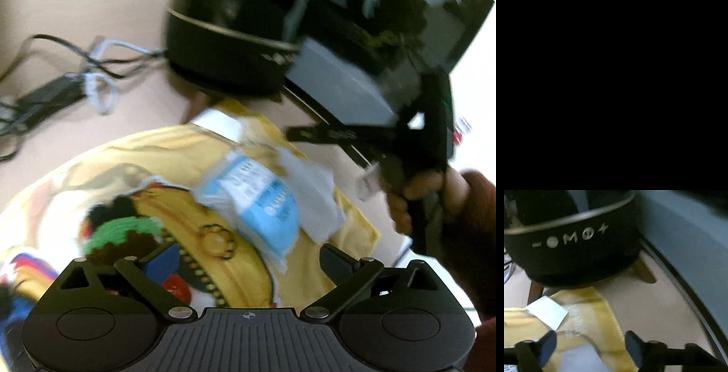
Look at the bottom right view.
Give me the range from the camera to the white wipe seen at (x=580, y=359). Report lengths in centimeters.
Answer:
Roughly 19.0 centimeters.
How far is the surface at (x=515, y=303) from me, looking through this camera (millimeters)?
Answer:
About 279 millimeters from the camera.
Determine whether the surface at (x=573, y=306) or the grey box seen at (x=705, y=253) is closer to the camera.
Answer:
The grey box seen at (x=705, y=253) is in front.
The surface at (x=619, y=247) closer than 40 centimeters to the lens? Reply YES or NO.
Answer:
YES
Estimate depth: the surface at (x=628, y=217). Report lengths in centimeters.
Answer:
Close to 20.4 centimeters.
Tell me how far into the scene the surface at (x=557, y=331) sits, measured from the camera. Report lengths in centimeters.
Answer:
It's 22.6 centimeters away.
